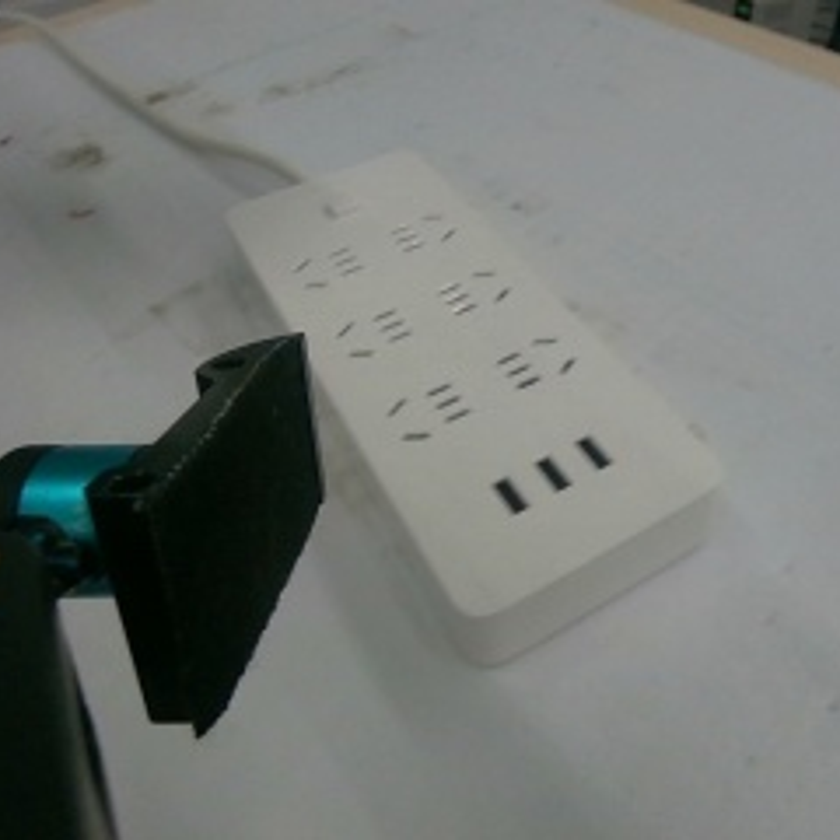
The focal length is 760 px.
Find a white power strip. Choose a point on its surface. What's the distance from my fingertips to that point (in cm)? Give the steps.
Where the fingertips would meet: pixel (598, 463), depth ≈ 11.2 cm
White power strip: pixel (547, 474), depth ≈ 21.7 cm
Forward = object depth - fingertip depth = 21.7 - 11.2 = 10.5 cm
Right of the fingertips ≈ -0.6 cm
Down from the fingertips ≈ 0.9 cm
Straight-line distance = √(forward² + right² + down²) = √(10.5² + (-0.6)² + 0.9²) = 10.6 cm
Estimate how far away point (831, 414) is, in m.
0.268
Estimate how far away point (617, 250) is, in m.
0.333
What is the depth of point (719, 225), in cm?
34.3
